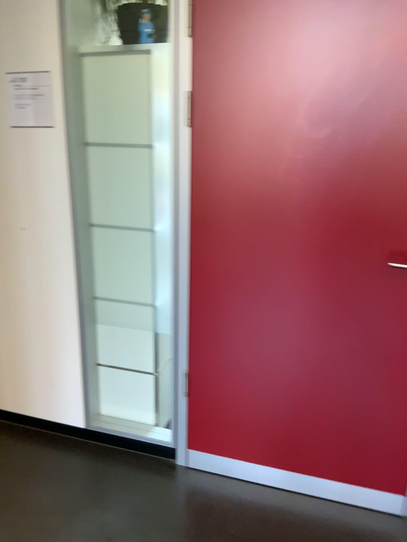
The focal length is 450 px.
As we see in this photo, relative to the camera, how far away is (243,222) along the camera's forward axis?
5.67ft

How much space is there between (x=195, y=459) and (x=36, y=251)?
1.19 metres

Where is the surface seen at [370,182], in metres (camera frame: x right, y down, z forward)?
(0.57, -0.28, 1.55)

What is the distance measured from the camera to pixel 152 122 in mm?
1842

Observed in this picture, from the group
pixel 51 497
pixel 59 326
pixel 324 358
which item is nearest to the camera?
pixel 324 358

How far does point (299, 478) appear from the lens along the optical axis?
6.30 ft

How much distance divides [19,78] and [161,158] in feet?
2.19

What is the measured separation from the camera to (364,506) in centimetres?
186

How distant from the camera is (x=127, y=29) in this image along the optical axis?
176 cm

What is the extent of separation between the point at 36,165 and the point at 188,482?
5.03 ft

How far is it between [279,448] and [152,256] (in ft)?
3.27

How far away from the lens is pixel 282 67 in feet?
5.05

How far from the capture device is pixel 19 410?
2.35 meters

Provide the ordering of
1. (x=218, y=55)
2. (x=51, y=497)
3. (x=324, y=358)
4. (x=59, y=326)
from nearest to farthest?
(x=218, y=55), (x=324, y=358), (x=51, y=497), (x=59, y=326)

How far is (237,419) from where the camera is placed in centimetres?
196

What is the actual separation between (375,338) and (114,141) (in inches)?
51.4

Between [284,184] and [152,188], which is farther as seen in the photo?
[152,188]

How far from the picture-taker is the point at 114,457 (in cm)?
215

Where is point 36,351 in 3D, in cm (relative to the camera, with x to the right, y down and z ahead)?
(-81, 42, 222)

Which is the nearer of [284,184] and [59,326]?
[284,184]

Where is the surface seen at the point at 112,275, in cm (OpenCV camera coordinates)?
(-41, 5, 208)

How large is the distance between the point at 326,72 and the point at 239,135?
0.35 metres

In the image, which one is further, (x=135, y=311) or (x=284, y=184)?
(x=135, y=311)
